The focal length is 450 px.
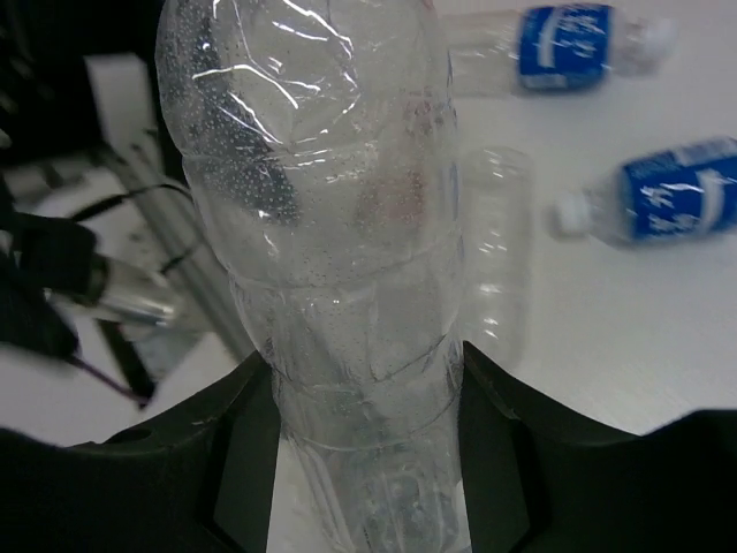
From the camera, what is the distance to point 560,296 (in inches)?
14.15

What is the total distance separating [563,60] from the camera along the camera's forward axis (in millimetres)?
373

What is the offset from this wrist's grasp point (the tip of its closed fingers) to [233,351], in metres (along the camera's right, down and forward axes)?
(-0.144, 0.052, 0.320)

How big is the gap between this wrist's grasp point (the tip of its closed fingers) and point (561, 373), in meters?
0.246

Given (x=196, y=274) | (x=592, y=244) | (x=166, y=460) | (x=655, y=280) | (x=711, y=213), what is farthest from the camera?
(x=196, y=274)

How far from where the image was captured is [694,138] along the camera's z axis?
35.5 cm

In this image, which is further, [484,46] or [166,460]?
[484,46]

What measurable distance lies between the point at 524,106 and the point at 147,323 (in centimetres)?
45.3

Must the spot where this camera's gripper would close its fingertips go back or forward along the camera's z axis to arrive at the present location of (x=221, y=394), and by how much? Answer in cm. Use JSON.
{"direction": "back", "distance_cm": 5.1}

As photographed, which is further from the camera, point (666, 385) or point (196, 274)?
point (196, 274)

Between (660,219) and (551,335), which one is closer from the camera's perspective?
(660,219)

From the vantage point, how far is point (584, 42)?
363mm

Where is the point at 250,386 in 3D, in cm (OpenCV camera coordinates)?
(-2.9, 2.5, 10.4)

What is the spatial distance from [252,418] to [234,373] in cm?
1.5

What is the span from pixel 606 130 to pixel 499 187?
10.0 cm

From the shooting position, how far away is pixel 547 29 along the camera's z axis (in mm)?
372

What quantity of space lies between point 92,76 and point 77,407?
18.57 inches

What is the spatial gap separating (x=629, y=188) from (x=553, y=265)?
85 mm

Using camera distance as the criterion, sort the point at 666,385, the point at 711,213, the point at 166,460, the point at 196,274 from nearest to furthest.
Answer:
the point at 166,460
the point at 711,213
the point at 666,385
the point at 196,274

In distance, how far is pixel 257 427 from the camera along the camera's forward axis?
108 mm

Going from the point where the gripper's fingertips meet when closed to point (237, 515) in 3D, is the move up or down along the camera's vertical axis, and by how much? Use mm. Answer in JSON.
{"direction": "down", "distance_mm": 26}

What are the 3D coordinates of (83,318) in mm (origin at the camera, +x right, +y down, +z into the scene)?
(-370, 50, 571)

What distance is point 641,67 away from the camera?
38.9cm

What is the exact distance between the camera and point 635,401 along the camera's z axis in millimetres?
318

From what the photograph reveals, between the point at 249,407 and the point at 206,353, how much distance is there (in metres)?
0.404

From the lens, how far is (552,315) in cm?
35.8

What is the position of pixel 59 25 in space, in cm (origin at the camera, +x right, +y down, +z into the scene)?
(-12.1, -9.7, 17.2)
